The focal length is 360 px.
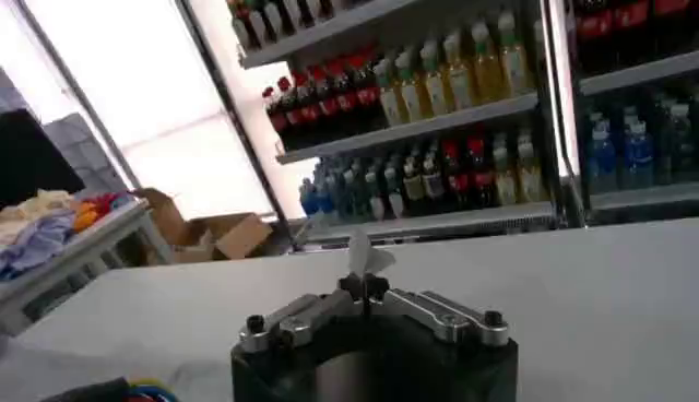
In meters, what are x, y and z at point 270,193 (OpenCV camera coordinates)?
(-0.516, -0.088, 2.244)

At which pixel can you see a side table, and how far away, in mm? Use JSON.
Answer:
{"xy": [78, 257], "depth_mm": 1045}

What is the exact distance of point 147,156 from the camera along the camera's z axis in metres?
2.645

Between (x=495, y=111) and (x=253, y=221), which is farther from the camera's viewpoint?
(x=253, y=221)

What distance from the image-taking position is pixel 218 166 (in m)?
2.419

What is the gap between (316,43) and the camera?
142.2 cm

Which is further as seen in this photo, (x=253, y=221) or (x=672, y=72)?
(x=253, y=221)

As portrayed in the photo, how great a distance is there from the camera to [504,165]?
1.068 meters

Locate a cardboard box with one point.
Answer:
(224, 232)

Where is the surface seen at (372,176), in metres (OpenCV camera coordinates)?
(0.067, -0.110, 1.265)

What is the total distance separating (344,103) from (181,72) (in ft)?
4.830

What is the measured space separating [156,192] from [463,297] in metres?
2.733

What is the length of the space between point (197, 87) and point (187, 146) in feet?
1.497

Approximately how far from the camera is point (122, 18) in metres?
2.099

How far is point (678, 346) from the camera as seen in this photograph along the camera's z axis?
22.4cm

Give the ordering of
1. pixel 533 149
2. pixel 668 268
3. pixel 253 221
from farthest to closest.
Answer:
pixel 253 221 > pixel 533 149 > pixel 668 268

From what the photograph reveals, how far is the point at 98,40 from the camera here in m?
2.255

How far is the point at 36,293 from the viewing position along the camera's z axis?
95.2 cm

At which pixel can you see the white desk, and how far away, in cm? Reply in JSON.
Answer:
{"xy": [568, 306], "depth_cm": 27.6}

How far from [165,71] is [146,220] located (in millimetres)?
1343
